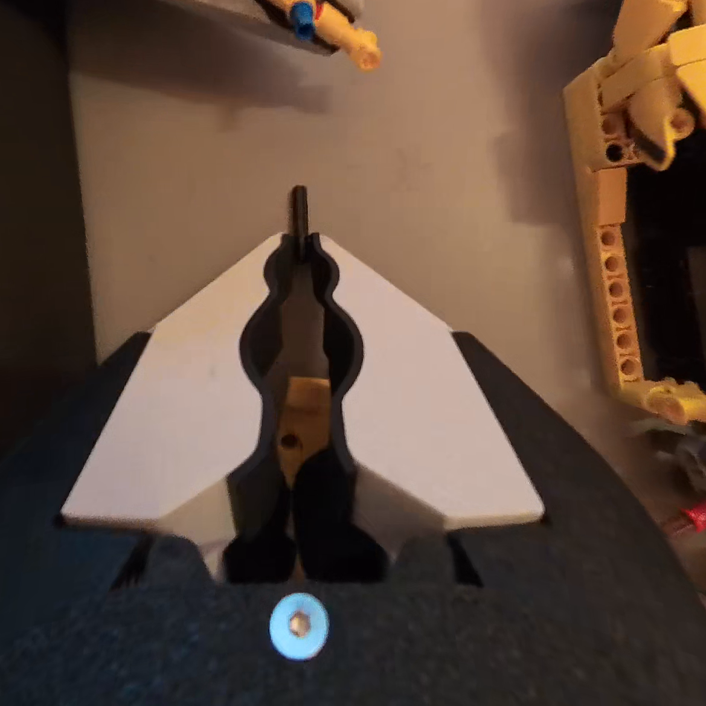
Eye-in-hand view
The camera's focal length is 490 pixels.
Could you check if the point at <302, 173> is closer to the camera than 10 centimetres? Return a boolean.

false

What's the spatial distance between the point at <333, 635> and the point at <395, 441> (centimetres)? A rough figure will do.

3

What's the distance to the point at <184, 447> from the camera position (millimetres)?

73

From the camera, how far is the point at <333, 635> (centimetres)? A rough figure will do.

5

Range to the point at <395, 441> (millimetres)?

77

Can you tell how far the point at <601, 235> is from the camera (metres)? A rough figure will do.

0.15

